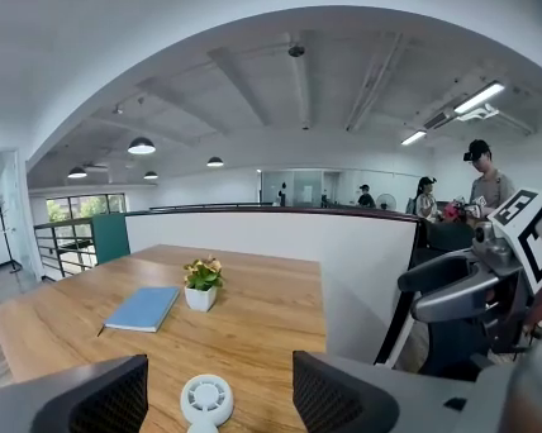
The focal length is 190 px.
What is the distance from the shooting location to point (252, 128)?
231.85 inches

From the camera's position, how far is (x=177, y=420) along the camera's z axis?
0.143 meters

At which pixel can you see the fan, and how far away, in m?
(203, 424), 0.131 m

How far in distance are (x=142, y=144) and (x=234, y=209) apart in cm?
316.5

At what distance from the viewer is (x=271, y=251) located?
0.997m

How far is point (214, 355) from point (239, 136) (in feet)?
20.887

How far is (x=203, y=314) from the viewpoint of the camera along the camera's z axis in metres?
0.419

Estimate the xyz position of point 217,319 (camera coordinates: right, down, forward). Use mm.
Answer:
(-124, 251, 406)

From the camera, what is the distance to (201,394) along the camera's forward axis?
0.170 meters

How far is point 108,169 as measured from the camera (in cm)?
458.9

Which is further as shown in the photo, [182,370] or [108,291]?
[108,291]

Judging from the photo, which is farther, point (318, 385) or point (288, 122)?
point (288, 122)

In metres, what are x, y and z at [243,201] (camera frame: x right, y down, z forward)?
(-0.849, -0.478, 6.135)

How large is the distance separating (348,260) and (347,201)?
17.051ft

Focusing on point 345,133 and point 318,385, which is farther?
point 345,133

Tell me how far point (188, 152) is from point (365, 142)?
18.233ft

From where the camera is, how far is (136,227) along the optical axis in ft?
3.829

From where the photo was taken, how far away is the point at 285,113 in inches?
203.94
